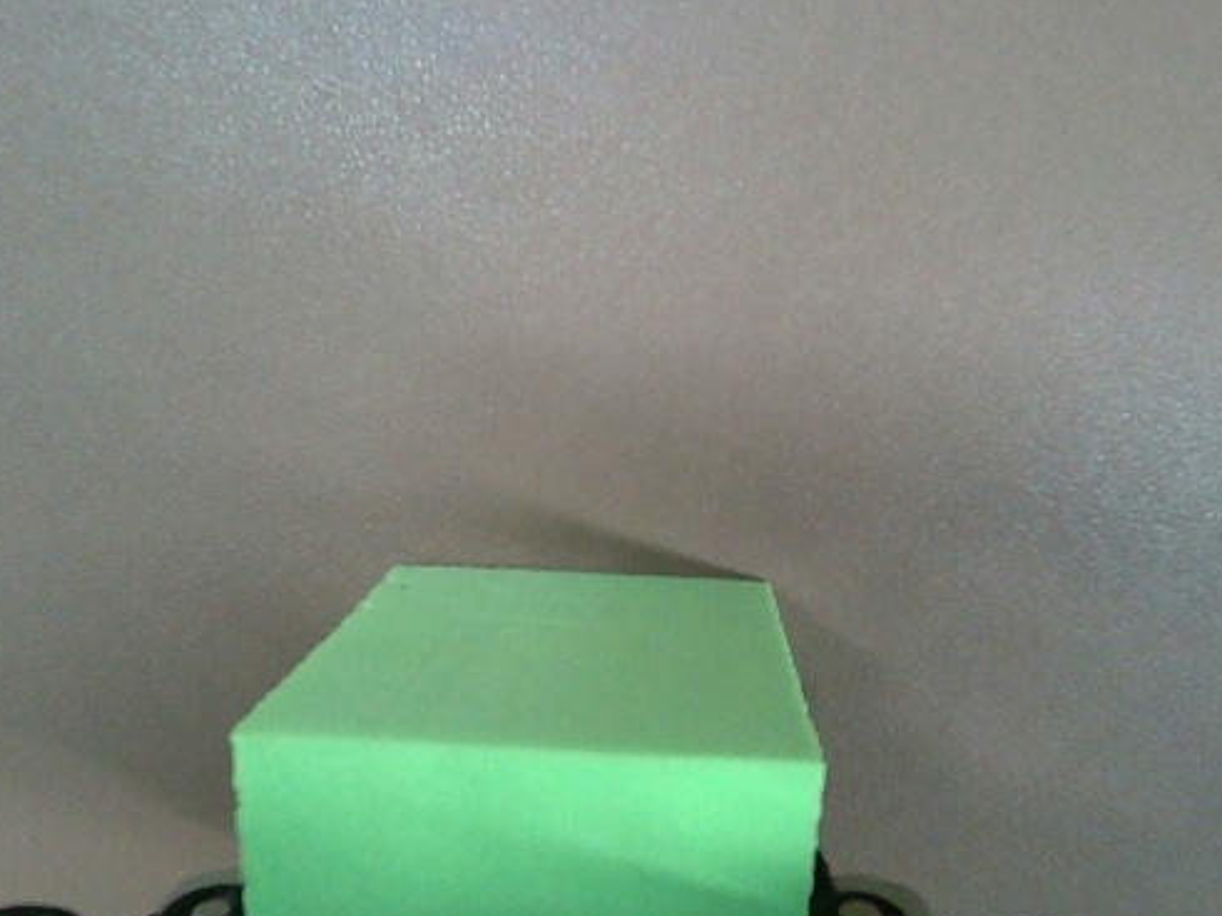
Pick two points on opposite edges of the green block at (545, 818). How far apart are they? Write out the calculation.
Actual size ≈ 6.0 cm
Endpoints: (240, 818), (817, 818)
Size in pixels = 817 − 240 = 577 px
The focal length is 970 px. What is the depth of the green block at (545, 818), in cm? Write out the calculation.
Distance from the camera = focal length × actual size ÷ size in pixels = 970 × 6.0 ÷ 577 = 10.1 cm
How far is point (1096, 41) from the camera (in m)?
0.135
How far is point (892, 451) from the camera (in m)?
0.149
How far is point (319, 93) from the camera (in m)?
0.143
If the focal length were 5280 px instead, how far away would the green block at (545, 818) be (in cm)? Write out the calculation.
Distance from the camera = focal length × actual size ÷ size in pixels = 5280 × 6.0 ÷ 577 = 54.9 cm
